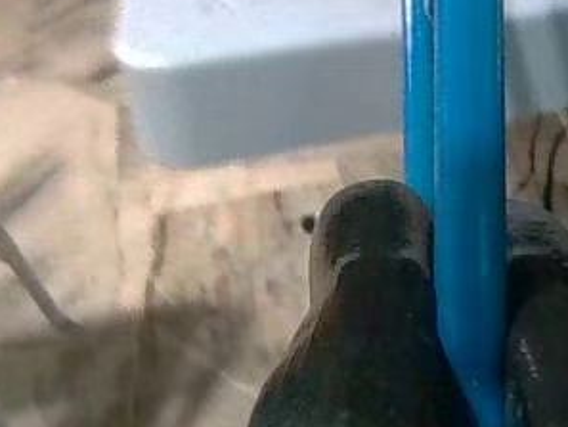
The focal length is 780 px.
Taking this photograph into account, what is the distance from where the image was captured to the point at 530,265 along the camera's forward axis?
0.07 metres

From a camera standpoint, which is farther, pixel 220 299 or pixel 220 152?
pixel 220 299

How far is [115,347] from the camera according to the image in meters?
1.05

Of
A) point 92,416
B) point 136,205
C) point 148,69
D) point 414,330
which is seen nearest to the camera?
point 414,330

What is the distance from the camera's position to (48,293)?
1.04m

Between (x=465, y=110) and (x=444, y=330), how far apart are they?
0.064ft

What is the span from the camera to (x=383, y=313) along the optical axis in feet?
0.23

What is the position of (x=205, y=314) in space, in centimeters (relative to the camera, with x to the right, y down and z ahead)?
(-9.9, 13.3, 106.2)

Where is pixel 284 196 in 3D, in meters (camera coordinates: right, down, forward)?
(0.003, -0.027, 1.205)

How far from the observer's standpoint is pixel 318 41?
238mm

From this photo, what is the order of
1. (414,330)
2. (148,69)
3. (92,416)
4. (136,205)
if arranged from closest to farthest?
1. (414,330)
2. (148,69)
3. (92,416)
4. (136,205)

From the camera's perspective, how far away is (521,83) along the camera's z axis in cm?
24.7

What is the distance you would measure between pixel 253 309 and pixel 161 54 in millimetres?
832

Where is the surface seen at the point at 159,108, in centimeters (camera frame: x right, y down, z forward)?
(-3.7, -3.2, 24.3)

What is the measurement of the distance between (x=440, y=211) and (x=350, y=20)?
0.19 metres

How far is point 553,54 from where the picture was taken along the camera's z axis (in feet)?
0.80

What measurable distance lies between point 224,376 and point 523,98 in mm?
790

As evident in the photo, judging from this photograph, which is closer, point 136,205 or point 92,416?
point 92,416

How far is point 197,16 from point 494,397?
21.3cm

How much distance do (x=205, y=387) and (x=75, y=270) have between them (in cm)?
29.3

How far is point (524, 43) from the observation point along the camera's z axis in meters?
0.24

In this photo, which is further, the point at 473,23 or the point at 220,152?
the point at 220,152

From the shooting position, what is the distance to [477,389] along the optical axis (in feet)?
0.22
